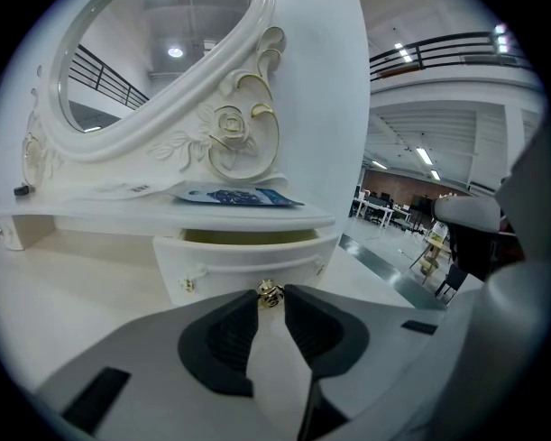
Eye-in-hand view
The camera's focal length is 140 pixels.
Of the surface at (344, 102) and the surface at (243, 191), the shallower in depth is the surface at (243, 191).
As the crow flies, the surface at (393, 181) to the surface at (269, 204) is 588.2 cm.
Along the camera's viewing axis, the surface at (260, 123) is 19.1 cm out.
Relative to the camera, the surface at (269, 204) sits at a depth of 14.6 cm.
